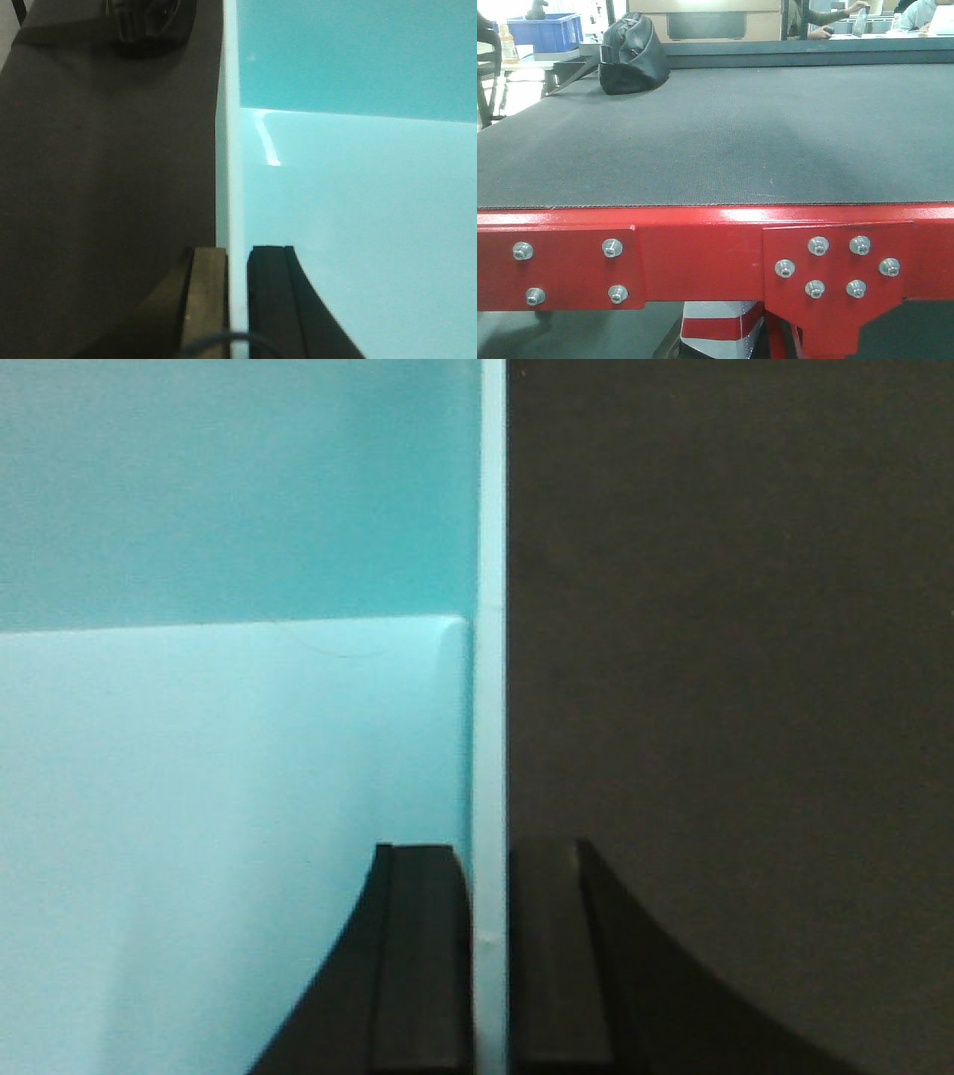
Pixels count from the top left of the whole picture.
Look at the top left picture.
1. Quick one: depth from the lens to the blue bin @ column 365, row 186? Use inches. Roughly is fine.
9
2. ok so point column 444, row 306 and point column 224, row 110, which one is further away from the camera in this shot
point column 444, row 306
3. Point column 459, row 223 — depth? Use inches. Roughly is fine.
9
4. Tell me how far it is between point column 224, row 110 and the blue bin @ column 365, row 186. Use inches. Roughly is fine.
5
